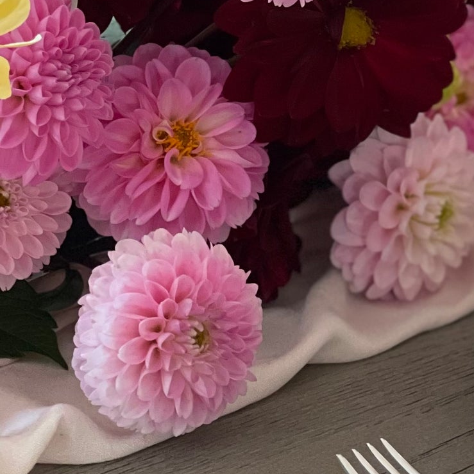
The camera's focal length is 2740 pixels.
The width across the pink pompom dahlia at column 167, row 333 works out to 2.5 in.
Going straight from the dark red dahlia at column 350, row 49 to the pink pompom dahlia at column 167, row 333 covers 4.2 in.
